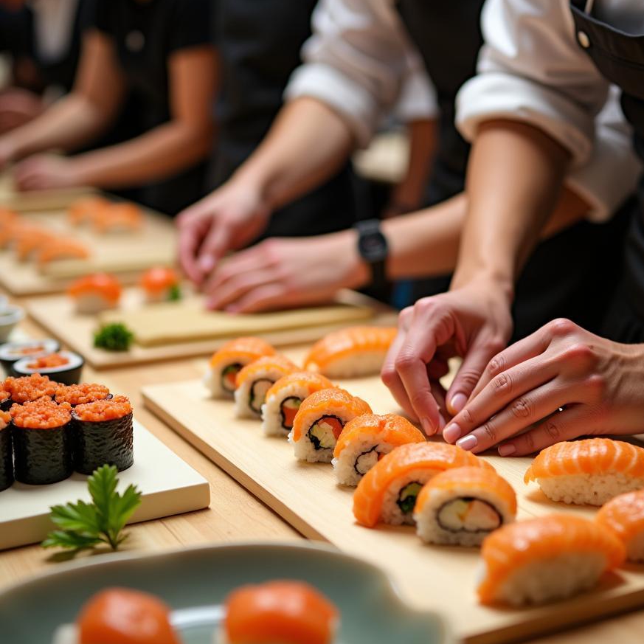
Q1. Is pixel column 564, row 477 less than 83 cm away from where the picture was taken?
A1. Yep.

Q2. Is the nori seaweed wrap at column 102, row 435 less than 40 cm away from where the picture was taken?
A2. Nope.

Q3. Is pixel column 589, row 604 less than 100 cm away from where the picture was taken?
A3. Yep.

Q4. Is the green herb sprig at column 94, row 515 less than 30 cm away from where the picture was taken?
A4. Nope.

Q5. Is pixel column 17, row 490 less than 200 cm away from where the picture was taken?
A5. Yep.

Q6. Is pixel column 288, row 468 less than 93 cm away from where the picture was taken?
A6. Yep.

